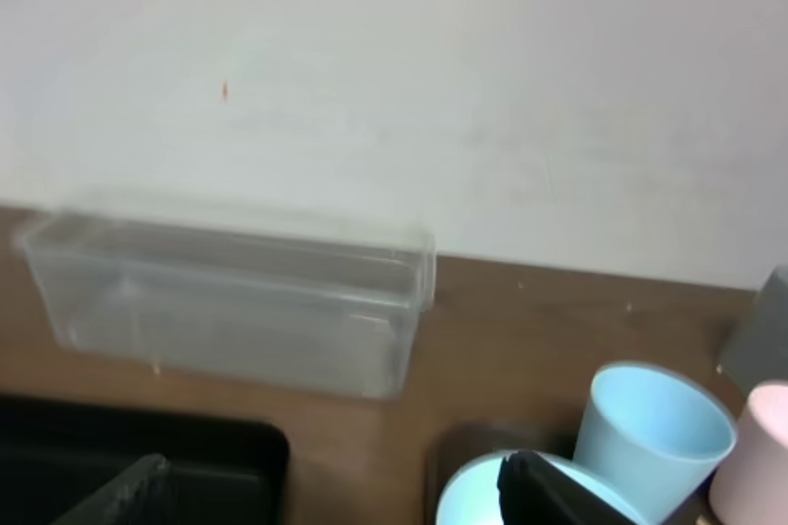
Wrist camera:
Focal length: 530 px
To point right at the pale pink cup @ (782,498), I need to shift 25.2 centimeters to the right and 16.3 centimeters down.
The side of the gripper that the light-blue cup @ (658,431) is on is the right.
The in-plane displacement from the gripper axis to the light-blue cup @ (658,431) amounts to 20.7 centimeters to the right and 15.7 centimeters down.
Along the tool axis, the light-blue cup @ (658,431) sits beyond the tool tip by 19.5 centimeters.
